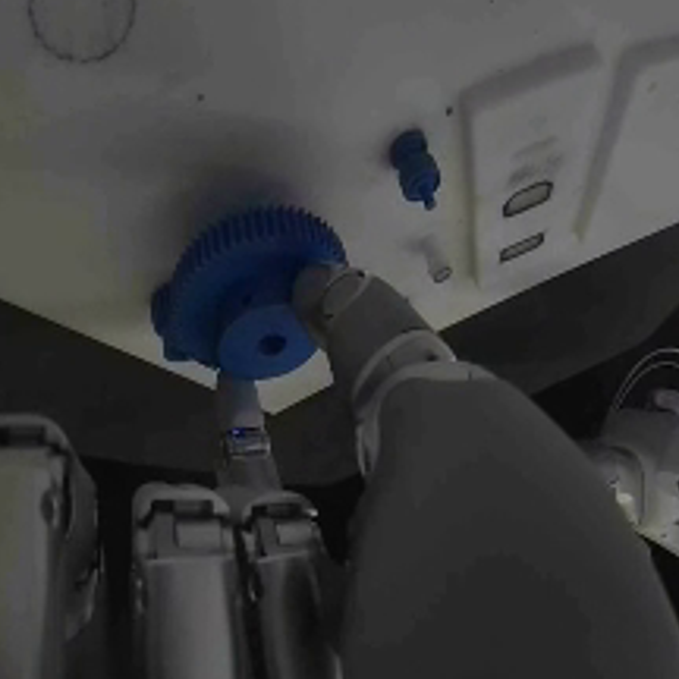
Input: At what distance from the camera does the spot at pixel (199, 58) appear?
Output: Approximately 9 centimetres.
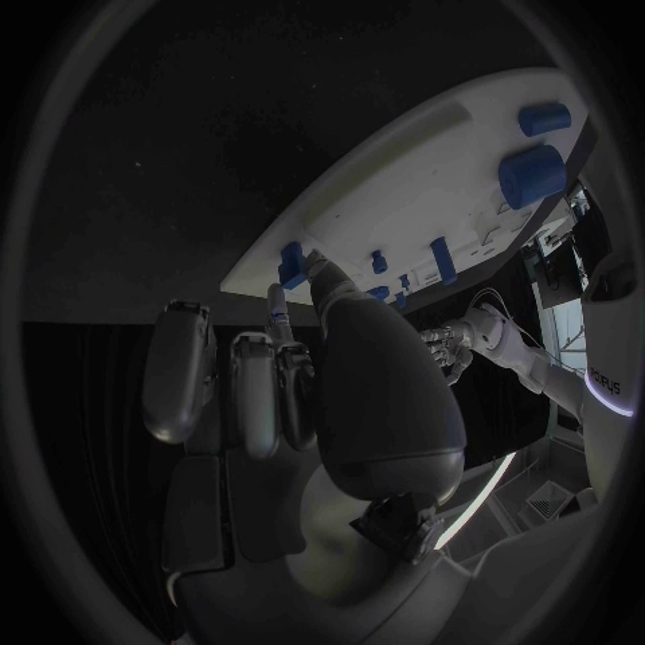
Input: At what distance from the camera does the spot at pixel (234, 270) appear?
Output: Approximately 15 centimetres.
